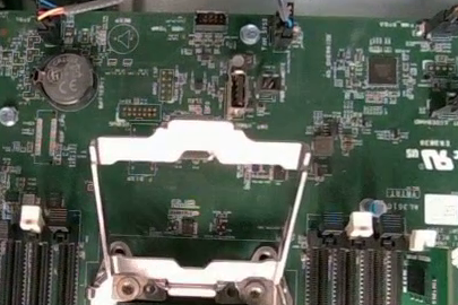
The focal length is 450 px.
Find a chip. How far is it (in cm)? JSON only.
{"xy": [382, 67], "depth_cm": 17.4}
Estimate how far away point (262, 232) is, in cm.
17.1
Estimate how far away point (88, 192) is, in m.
0.175
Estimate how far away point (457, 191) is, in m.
0.169
